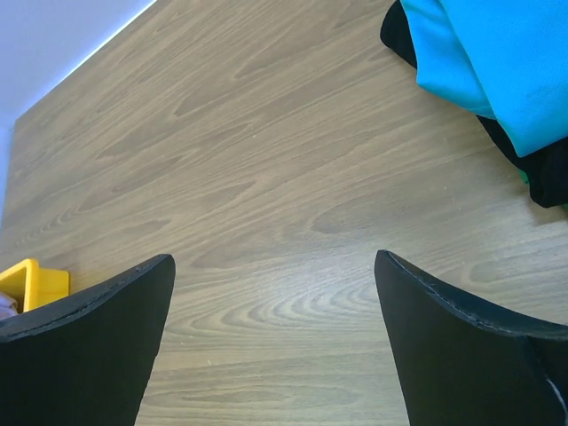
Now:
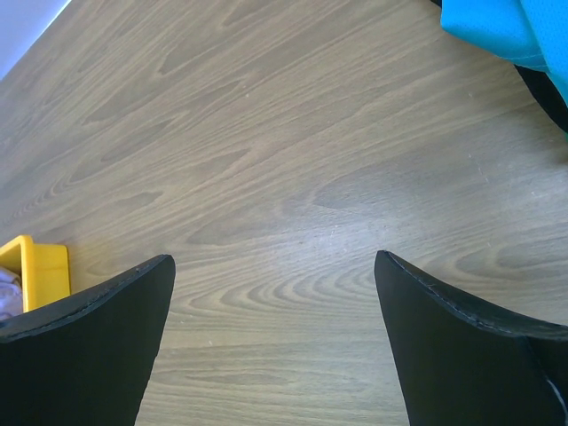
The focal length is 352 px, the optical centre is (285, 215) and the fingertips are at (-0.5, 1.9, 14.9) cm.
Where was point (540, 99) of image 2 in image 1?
[497, 143]
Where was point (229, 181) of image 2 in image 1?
[235, 210]
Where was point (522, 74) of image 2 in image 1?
[482, 123]
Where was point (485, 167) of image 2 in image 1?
[457, 197]
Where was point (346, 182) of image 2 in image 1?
[340, 210]
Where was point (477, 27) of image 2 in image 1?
[444, 85]
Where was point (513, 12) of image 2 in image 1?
[468, 74]
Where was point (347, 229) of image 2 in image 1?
[341, 251]
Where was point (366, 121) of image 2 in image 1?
[359, 159]
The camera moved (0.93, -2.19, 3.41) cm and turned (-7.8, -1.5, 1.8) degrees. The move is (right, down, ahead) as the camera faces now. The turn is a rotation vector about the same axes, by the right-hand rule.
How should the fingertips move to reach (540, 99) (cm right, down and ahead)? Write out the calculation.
Same point in image 1: (497, 143)
Lens distortion: small
Corrected for the turn = (497, 143) rotated by (7.8, 1.5, -1.8) degrees = (515, 82)
Disparity in x = 515 − 540 = -25 px
Pixels from centre = 515 − 285 = 230 px
Depth = (focal length × move right − pixels from centre × move ahead) / disparity = (352 × 0.93 − 230 × 3.41) / (-25) = (327.36 − 784.3) / (-25) = -456.94 / (-25) = 18.3 cm
Right of the camera ≈ 13.4 cm
Down from the camera ≈ -6.1 cm
From the fingertips = (right, down, depth) − fingertips = (13.4, -6.1, 18.3) − (-0.5, 1.9, 14.9) = (13.9, -8.0, 3.4) cm
Is that point where the fingertips would close? no
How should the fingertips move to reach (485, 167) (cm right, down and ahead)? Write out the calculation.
Same point in image 1: (457, 197)
Lens distortion: small
Corrected for the turn = (457, 197) rotated by (7.8, 1.5, -1.8) degrees = (470, 142)
Disparity in y = 142 − 167 = -25 px
Pixels from centre = 142 − 215 = -73 px
Depth = (focal length × move down − pixels from centre × move ahead) / disparity = (352 × (-2.19) − (-73) × 3.41) / (-25) = (-770.88 − (-248.93)) / (-25) = -521.95 / (-25) = 20.9 cm
Right of the camera = (x − centre x) × depth / focal length = (485 − 285) × 20.9 / 352 = 11.9 cm
Down from the camera = (y − centre y) × depth / focal length = (167 − 215) × 20.9 / 352 = -2.8 cm
From the fingertips = (right, down, depth) − fingertips = (11.9, -2.8, 20.9) − (-0.5, 1.9, 14.9) = (12.4, -4.7, 6.0) cm
Is that point where the fingertips would close? no
